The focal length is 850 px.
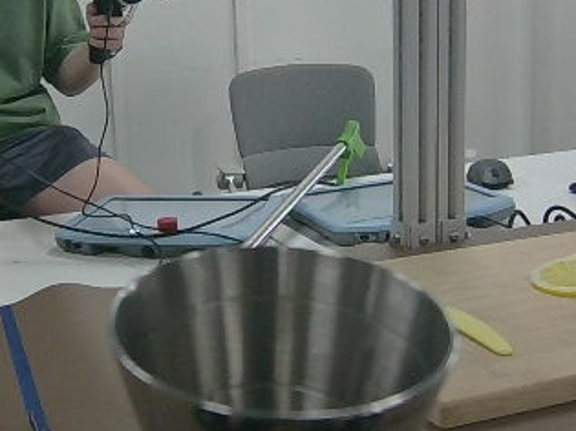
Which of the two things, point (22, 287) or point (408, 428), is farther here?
point (22, 287)

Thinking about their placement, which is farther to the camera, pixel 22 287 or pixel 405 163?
pixel 22 287

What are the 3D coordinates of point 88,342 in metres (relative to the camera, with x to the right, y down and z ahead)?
(-0.146, 0.093, 0.622)

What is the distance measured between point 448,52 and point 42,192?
95.6 centimetres

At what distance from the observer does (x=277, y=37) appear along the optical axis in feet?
9.139

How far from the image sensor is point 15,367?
0.582m

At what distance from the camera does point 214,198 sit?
4.329ft

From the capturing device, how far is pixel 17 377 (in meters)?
0.566

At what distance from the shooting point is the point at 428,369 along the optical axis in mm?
206

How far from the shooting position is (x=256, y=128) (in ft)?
8.058

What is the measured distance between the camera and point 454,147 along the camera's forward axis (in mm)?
795

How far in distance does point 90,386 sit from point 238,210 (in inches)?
27.21

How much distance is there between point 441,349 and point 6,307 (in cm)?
55.6

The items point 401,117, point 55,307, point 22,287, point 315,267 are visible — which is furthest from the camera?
point 22,287

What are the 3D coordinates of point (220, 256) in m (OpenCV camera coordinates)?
(-0.017, 0.011, 0.218)

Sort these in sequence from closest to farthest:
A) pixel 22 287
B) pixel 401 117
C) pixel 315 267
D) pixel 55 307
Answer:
pixel 315 267 → pixel 55 307 → pixel 401 117 → pixel 22 287

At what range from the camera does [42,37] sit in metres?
1.642

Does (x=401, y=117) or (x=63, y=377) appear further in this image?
(x=401, y=117)

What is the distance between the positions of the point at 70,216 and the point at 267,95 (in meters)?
1.177

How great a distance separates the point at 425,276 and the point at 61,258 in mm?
623

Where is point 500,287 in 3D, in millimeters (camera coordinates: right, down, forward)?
(159, 54, 669)

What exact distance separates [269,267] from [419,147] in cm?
58.4

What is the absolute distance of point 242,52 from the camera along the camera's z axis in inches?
107.95
